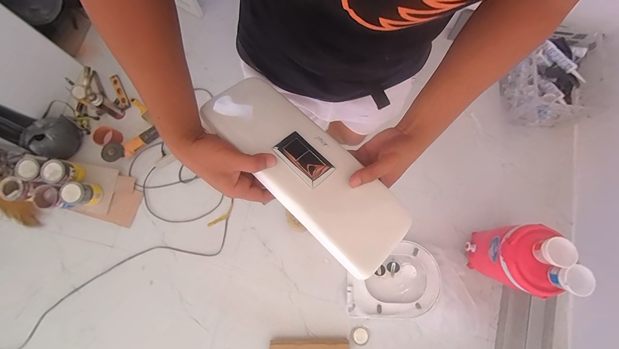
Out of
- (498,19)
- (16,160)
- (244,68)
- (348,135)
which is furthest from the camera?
(16,160)

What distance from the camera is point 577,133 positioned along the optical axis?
1238 millimetres

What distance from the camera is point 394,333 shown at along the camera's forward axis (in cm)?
115.4

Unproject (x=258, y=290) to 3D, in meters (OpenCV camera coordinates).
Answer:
(-0.230, 0.523, 1.203)

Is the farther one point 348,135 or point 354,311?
point 354,311

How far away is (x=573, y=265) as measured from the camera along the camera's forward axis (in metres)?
0.826

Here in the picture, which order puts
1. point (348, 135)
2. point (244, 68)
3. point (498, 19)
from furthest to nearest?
point (348, 135)
point (244, 68)
point (498, 19)

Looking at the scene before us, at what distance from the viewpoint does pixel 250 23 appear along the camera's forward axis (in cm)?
44.9

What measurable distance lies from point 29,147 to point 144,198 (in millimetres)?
560

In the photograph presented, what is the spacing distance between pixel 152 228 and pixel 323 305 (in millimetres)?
887

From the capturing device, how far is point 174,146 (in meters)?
0.343

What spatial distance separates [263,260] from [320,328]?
0.381m

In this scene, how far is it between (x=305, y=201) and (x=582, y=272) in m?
0.997

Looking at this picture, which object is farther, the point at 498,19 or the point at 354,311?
the point at 354,311

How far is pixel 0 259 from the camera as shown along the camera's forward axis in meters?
1.206

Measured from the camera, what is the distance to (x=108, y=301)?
1200 mm

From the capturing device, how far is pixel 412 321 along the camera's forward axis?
116.6cm

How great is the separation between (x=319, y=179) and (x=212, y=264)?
3.503 feet

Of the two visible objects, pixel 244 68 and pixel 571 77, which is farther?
pixel 571 77

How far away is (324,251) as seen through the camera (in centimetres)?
126.3

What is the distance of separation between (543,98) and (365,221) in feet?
4.049

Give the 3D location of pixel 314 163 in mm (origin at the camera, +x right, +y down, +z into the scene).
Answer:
(6, -15, 370)

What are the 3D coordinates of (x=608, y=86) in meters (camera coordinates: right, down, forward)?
(1.303, -0.382, 1.162)
